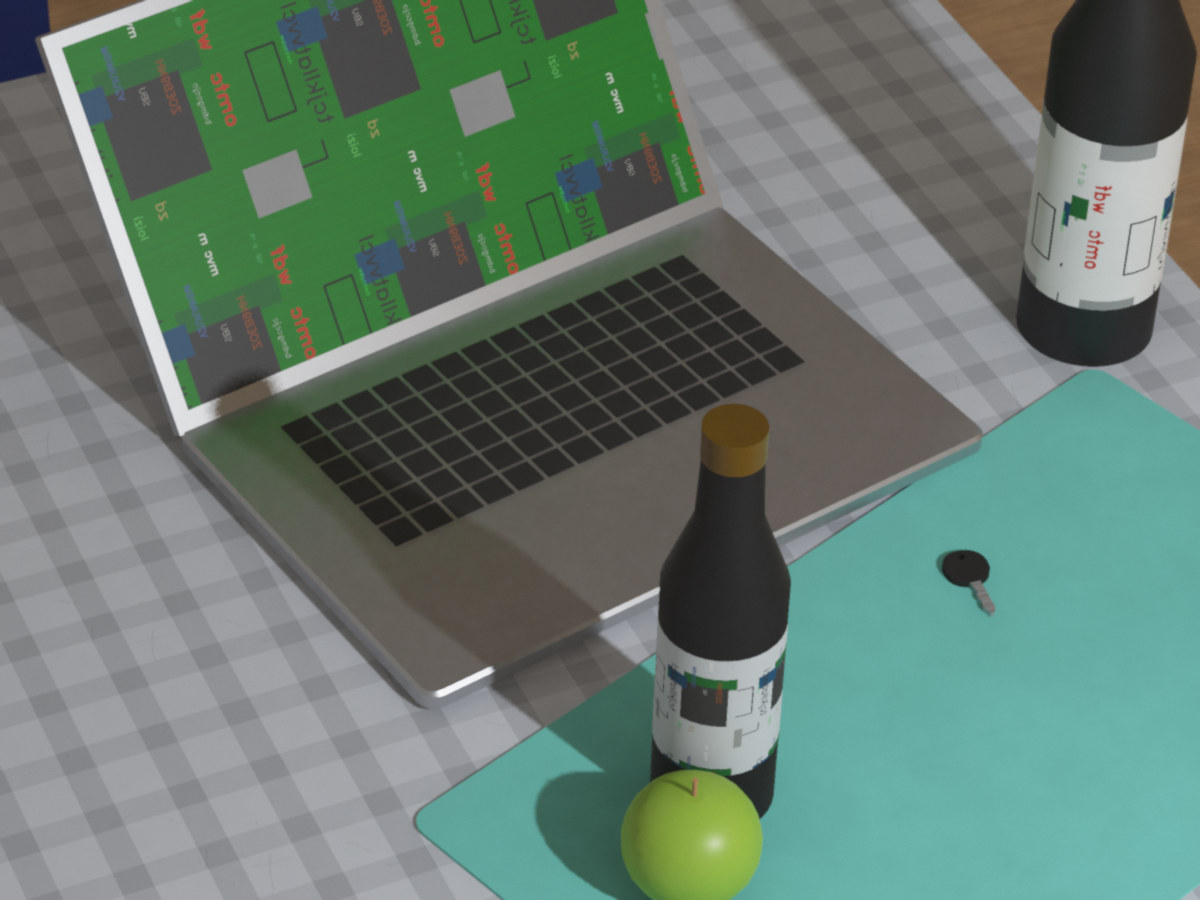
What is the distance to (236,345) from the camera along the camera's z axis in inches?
77.85

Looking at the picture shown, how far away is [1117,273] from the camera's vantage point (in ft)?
6.573

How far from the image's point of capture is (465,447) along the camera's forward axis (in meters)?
1.960

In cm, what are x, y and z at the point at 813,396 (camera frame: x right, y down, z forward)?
(11.4, -2.9, 200.0)

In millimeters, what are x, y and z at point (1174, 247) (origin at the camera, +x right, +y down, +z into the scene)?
(546, -192, 3553)

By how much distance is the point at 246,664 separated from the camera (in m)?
1.856

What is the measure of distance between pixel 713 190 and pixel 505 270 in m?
0.142

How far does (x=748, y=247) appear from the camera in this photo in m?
2.095

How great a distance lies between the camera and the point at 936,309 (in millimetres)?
2080

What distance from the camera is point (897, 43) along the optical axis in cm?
227.2

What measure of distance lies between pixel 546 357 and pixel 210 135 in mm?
217

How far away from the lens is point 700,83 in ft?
7.334

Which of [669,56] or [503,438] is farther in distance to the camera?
[669,56]

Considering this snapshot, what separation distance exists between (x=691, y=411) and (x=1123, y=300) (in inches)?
9.58

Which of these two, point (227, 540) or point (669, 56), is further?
point (669, 56)

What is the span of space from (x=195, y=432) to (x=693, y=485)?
10.38 inches
